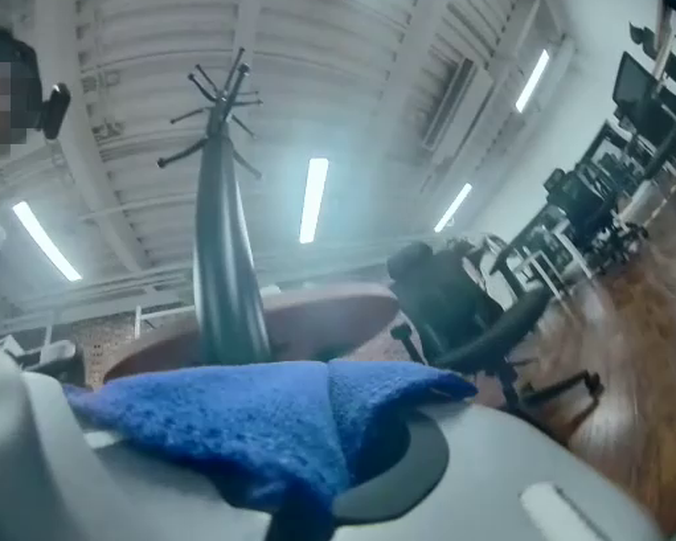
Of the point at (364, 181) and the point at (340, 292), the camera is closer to the point at (340, 292).
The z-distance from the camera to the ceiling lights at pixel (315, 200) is 2.23 m.
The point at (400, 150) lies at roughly 2.79 m from the camera.
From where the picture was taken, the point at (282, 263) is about 3.23 m away.
